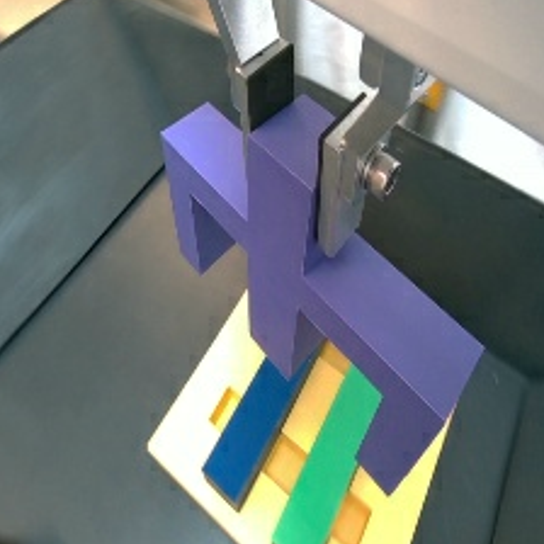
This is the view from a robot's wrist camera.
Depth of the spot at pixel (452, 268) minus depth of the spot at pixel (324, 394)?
The spot at pixel (452, 268) is farther by 5.9 cm.
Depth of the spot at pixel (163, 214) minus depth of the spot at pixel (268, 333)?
The spot at pixel (163, 214) is farther by 35.5 cm.
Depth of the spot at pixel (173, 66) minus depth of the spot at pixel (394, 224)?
The spot at pixel (173, 66) is farther by 8.4 cm.
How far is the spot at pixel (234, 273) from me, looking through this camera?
Roughly 50.3 cm from the viewpoint.
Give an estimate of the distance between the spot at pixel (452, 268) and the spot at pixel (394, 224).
I get 7.6 cm.
